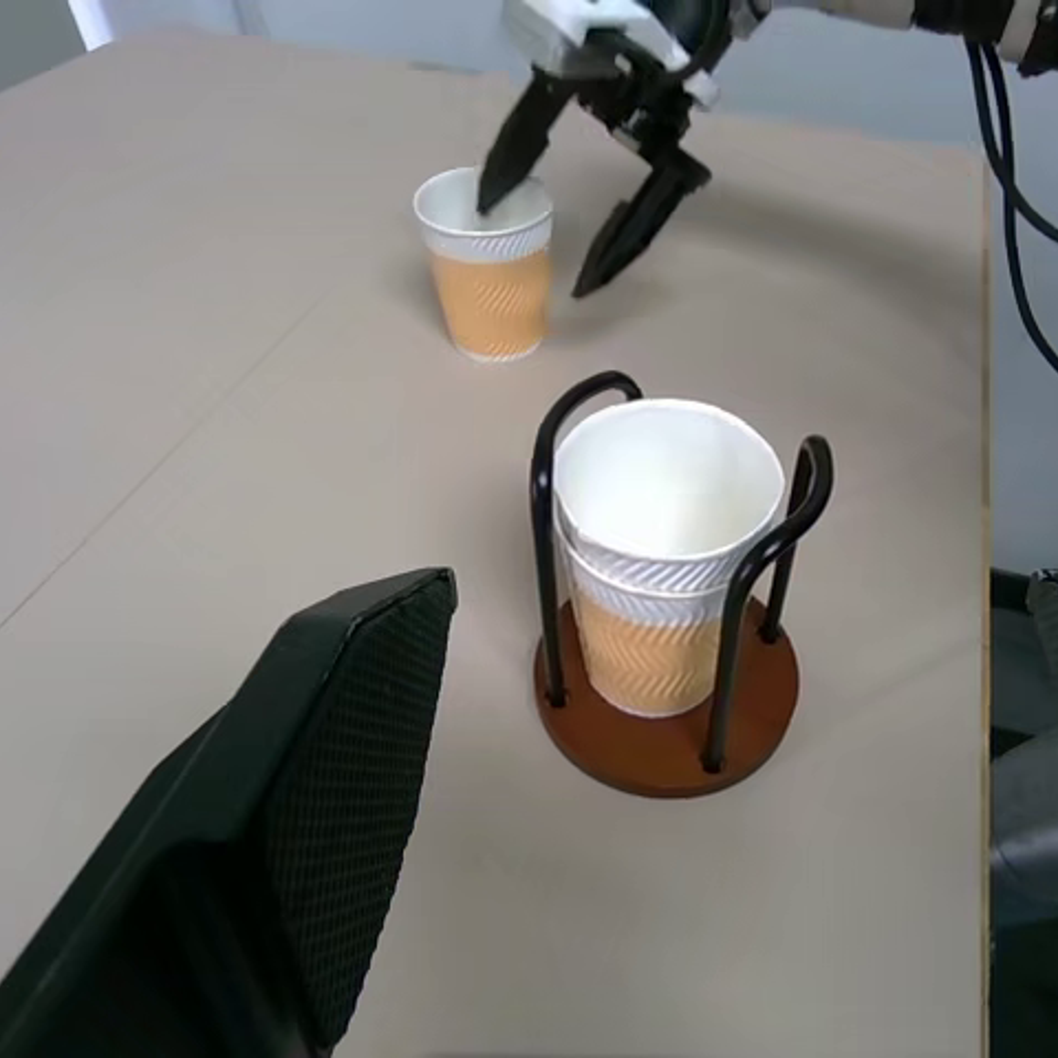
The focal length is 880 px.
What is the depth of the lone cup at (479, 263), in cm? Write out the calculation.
True span ≈ 6.0 cm
Edges: (430, 263), (549, 263)
Span in pixels = 549 - 430 = 119 px
Depth = focal length * true span / span in pixels = 880 * 6.0 / 119 = 44.4 cm
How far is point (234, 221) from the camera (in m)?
0.575
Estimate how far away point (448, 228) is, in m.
0.412
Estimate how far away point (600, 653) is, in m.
0.299
